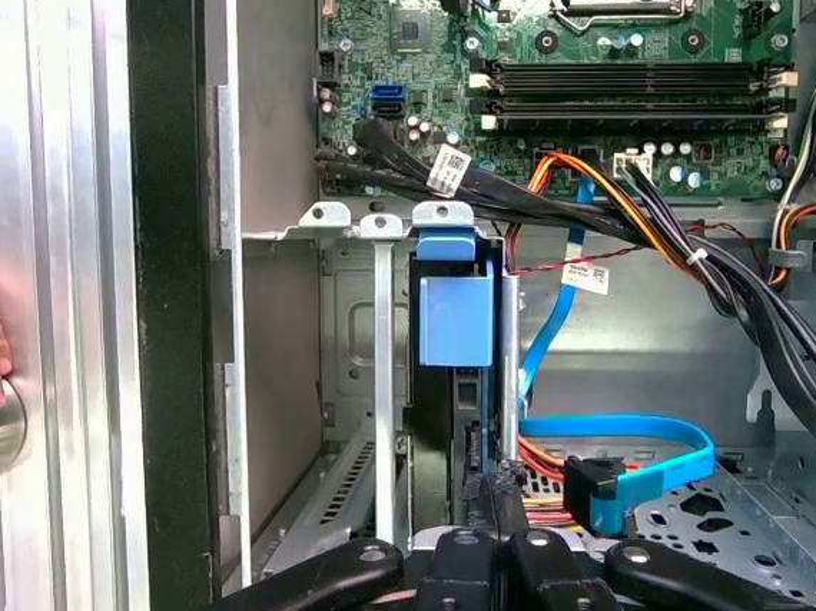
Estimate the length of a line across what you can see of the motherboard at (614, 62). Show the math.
Real span ~ 23.9 cm
Opposite edges: (321, 62), (790, 62)
Span in the image = 790 - 321 = 469 px
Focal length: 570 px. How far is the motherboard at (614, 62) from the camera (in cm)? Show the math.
Depth = focal length * real span / span in the image = 570 * 23.9 / 469 = 29.0 cm
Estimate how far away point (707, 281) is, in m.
0.24
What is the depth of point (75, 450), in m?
0.34
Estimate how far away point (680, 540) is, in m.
0.24
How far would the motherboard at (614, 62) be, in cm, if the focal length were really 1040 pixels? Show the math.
Depth = focal length * real span / span in the image = 1040 * 23.9 / 469 = 53.0 cm
